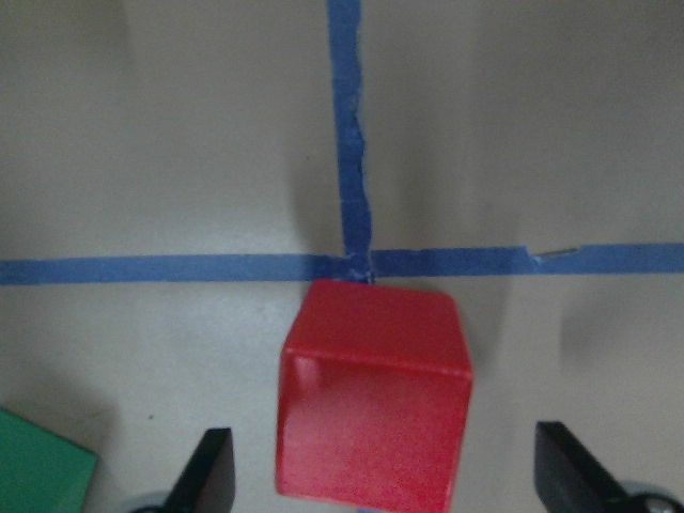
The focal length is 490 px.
In three-dimensional space, how far apart are the point at (595, 157) and the point at (131, 29) in cm?
Estimated: 14.7 cm.
How far into the scene is the point at (548, 16), counting from the camera in cm?
Looks like 13.6 cm.
From where this photo was taken, how far away is the point at (595, 157) in cm?
14.6 cm from the camera.
